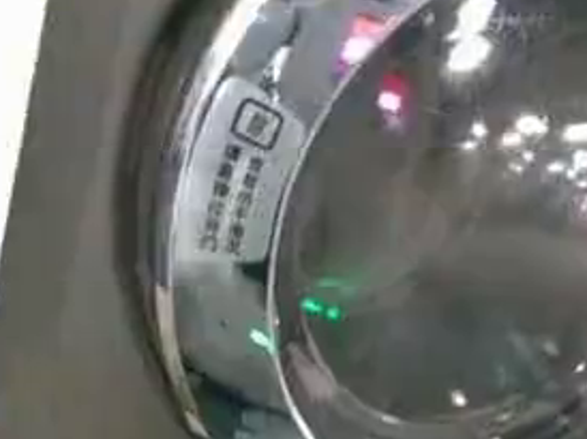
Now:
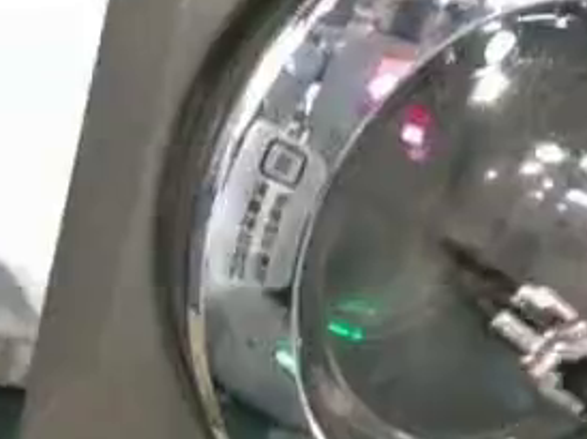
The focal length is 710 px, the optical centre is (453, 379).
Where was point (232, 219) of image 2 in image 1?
[202, 186]
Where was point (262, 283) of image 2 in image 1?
[236, 257]
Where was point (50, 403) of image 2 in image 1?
[5, 389]
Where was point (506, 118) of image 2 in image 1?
[487, 85]
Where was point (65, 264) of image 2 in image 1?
[17, 240]
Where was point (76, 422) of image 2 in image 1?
[34, 409]
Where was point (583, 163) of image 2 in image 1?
[566, 135]
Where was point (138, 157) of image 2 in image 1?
[95, 121]
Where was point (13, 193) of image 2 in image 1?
out of view
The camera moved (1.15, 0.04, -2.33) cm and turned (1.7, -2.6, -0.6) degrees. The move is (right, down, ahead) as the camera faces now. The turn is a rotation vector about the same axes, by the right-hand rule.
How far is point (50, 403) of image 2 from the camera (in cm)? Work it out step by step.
Match in image 1: (5, 389)
Lens distortion: small
Corrected for the turn = (5, 389) rotated by (-1.7, 2.6, 0.6) degrees = (48, 405)
Parallax in x = 48 - 50 = -2 px, too small to triangulate
Depth ≈ 51.9 cm
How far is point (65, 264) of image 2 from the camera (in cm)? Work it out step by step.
Match in image 1: (17, 240)
Lens distortion: small
Corrected for the turn = (17, 240) rotated by (-1.7, 2.6, 0.6) degrees = (64, 261)
Parallax in y = 261 - 264 = -3 px, too small to triangulate
Depth ≈ 48.2 cm
